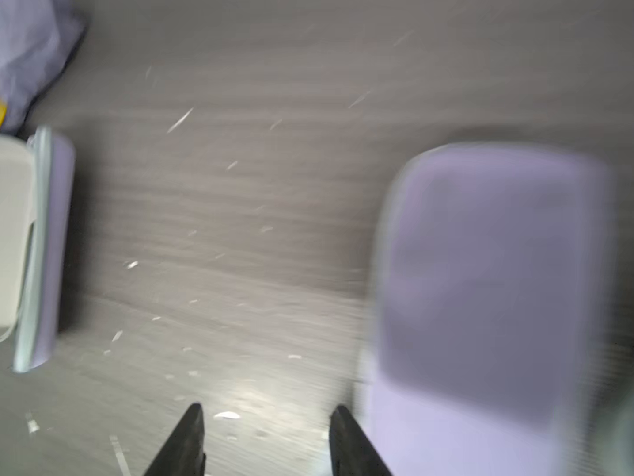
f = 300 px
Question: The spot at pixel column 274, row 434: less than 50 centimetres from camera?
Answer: Yes.

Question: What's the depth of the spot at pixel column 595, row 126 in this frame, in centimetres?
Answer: The spot at pixel column 595, row 126 sits about 16.7 centimetres away.

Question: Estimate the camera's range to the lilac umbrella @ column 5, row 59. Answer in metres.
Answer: It's 0.217 metres away.

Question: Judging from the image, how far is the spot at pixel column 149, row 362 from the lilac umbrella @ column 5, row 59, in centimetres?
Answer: It's about 26.3 centimetres.

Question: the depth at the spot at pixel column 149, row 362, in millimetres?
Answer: Its depth is about 212 millimetres.

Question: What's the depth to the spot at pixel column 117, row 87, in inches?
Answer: Approximately 9.4 inches.

